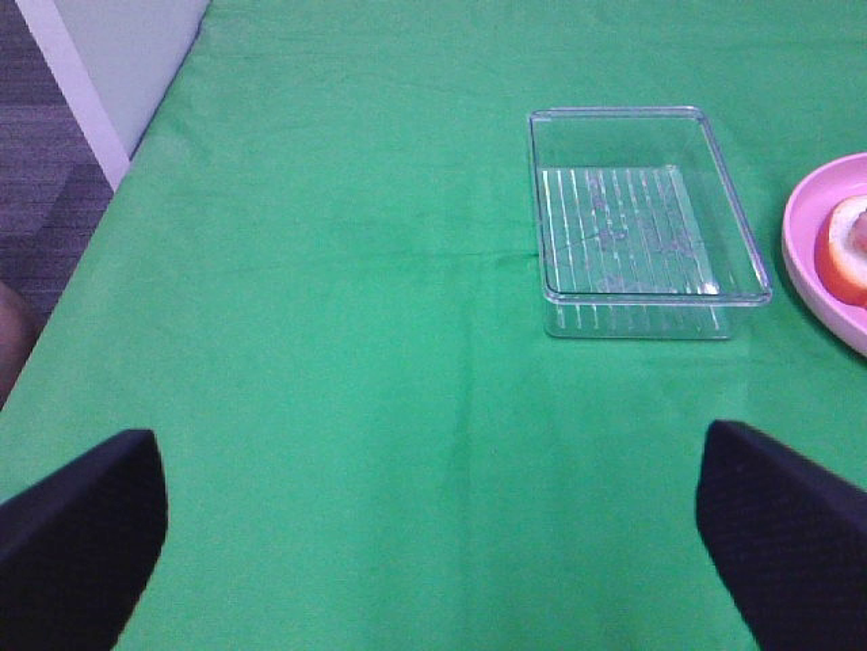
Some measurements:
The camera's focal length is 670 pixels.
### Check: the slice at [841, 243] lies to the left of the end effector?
no

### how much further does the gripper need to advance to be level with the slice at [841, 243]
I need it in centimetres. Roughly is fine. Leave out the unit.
33

